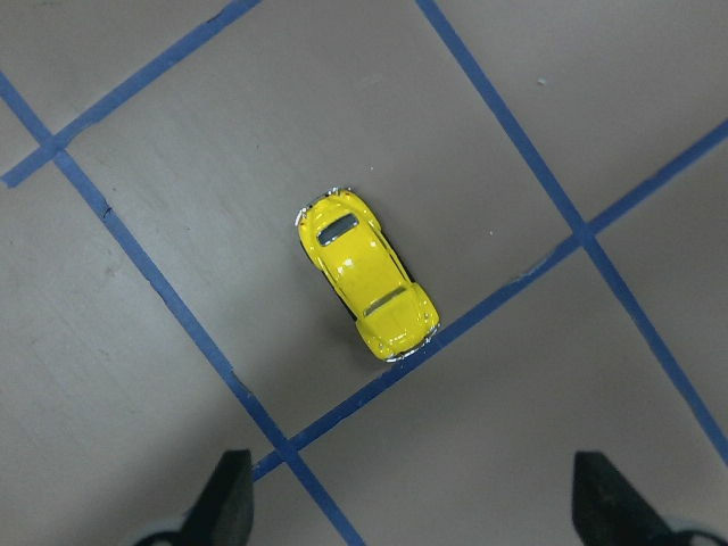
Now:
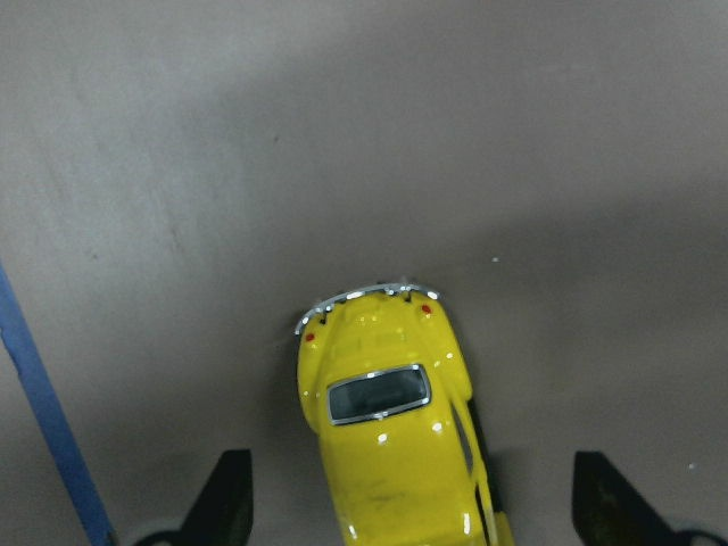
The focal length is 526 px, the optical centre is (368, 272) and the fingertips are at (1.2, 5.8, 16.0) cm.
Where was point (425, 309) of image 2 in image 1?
[347, 194]
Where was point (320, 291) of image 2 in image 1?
[300, 205]
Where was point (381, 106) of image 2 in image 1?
[299, 117]
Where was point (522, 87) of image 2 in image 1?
[357, 91]
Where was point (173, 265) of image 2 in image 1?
[227, 219]
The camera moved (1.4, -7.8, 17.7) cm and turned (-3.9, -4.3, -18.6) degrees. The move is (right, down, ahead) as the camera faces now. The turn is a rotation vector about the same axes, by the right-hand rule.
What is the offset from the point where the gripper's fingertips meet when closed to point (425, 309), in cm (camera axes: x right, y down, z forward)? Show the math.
Match in image 1: (347, 194)
Lens distortion: small
Without the rotation = (347, 194) rotated by (3.9, 4.3, 18.6) degrees = (418, 161)
Shift in y = 161 - 309 = -148 px
Pixels from centre = 161 - 272 = -111 px
Depth = (focal length * move down - pixels from centre * move ahead) / shift = (526 * (-7.8) - (-111) * 17.7) / (-148) = (-4102.8 - (-1964.7)) / (-148) = -2138.1 / (-148) = 14.4 cm
Right of the camera = (x - centre x) * depth / focal length = (425 - 368) * 14.4 / 526 = 1.6 cm
Down from the camera = (y - centre y) * depth / focal length = (309 - 272) * 14.4 / 526 = 1.0 cm
From the fingertips = (right, down, depth) - fingertips = (1.6, 1.0, 14.4) - (1.2, 5.8, 16.0) = (0.4, -4.8, -1.6) cm
Between the fingers? no
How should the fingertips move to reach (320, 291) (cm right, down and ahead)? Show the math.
Match in image 1: (300, 205)
Lens distortion: small
Without the rotation = (300, 205) rotated by (3.9, 4.3, 18.6) degrees = (369, 157)
Shift in y = 157 - 291 = -134 px
Pixels from centre = 157 - 272 = -115 px
Depth = (focal length * move down - pixels from centre * move ahead) / shift = (526 * (-7.8) - (-115) * 17.7) / (-134) = (-4102.8 - (-2035.5)) / (-134) = -2067.3 / (-134) = 15.4 cm
Right of the camera = (x - centre x) * depth / focal length = (320 - 368) * 15.4 / 526 = -1.4 cm
Down from the camera = (y - centre y) * depth / focal length = (291 - 272) * 15.4 / 526 = 0.6 cm
From the fingertips = (right, down, depth) - fingertips = (-1.4, 0.6, 15.4) - (1.2, 5.8, 16.0) = (-2.6, -5.2, -0.6) cm
Between the fingers? no
